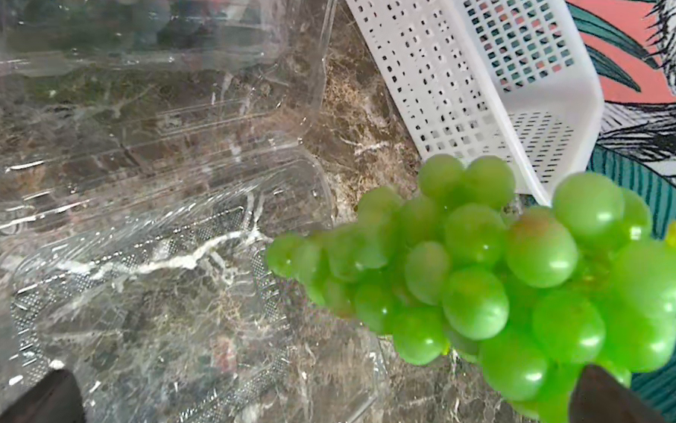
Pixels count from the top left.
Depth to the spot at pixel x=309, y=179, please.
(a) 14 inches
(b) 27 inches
(a) 14 inches
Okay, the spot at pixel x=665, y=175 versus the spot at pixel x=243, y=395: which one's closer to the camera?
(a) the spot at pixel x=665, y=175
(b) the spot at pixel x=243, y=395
(b) the spot at pixel x=243, y=395
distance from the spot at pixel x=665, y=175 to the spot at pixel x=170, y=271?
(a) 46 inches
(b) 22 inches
(b) 22 inches
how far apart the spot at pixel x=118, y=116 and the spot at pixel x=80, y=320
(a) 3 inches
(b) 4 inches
(b) 4 inches
